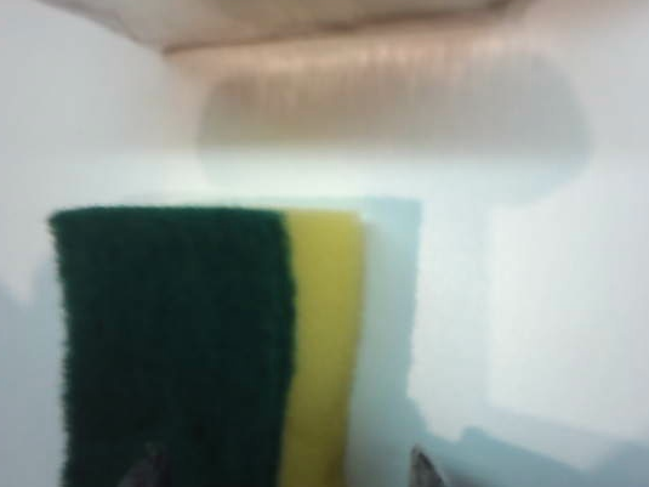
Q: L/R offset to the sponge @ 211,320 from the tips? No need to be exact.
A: Left 2 centimeters.
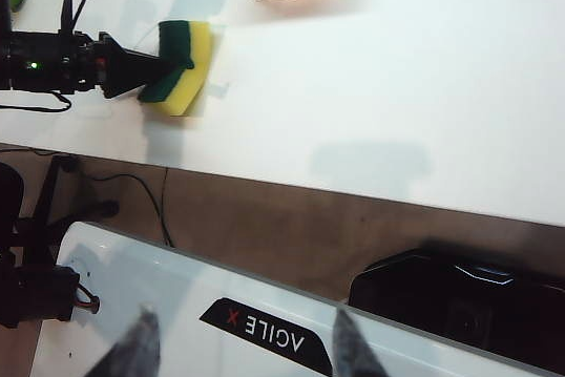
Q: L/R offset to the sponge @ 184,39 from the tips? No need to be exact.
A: Left 12 centimeters.
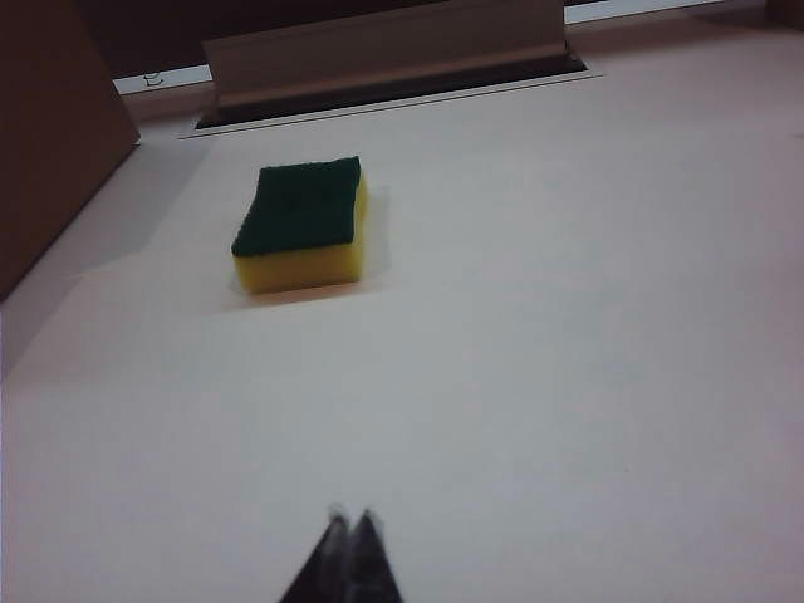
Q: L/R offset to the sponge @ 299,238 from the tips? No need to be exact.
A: Left 6 centimeters.
